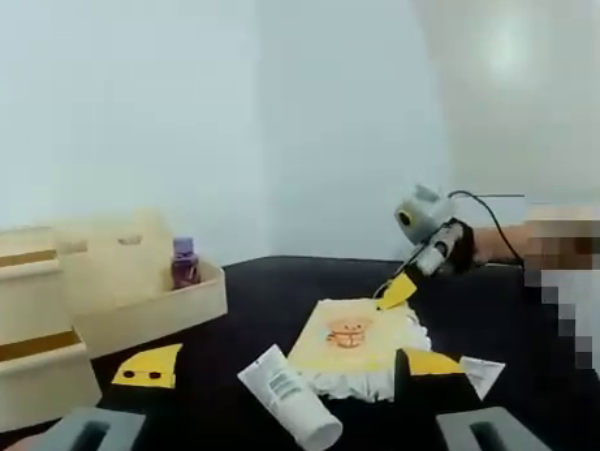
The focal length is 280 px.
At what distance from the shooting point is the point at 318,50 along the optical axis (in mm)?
637

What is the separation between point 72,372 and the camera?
12.5 cm

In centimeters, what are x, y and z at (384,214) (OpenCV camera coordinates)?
(19.4, -2.5, 61.3)

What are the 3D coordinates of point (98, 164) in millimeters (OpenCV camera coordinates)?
(-368, -113, 398)

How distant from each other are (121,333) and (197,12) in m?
0.761

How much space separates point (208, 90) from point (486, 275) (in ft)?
2.422

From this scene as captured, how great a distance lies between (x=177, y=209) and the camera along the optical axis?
1.815 ft

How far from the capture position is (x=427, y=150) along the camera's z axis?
537mm

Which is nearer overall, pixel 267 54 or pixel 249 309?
pixel 249 309

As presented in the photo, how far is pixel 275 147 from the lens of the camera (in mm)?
751

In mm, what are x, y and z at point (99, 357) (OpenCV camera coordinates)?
(-211, 141, 210)

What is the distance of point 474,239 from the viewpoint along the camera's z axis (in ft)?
1.095

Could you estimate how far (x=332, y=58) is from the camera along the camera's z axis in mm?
620

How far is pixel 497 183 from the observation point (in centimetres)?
46.0

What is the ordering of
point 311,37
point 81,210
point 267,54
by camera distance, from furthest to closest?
1. point 267,54
2. point 311,37
3. point 81,210

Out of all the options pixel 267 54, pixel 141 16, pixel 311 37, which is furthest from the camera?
pixel 267 54

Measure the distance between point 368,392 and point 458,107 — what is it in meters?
0.565

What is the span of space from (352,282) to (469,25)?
63.8 centimetres

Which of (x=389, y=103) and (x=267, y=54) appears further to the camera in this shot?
(x=267, y=54)

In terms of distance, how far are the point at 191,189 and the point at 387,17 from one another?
2.108ft

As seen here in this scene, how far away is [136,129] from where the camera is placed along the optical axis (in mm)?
459

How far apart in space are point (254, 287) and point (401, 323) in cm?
29.8

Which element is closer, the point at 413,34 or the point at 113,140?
the point at 113,140
